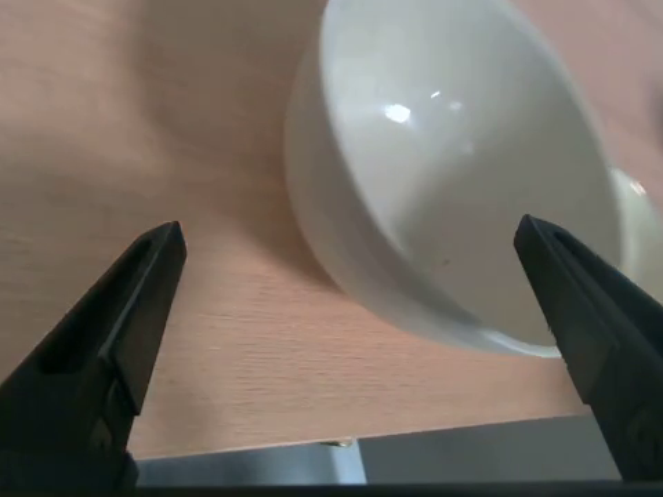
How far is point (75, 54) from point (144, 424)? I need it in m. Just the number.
0.122
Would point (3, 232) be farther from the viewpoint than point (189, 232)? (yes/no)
no
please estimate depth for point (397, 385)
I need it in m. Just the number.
0.177
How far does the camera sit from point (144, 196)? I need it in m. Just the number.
0.144
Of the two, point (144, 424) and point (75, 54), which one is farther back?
point (75, 54)
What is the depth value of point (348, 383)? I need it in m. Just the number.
0.164
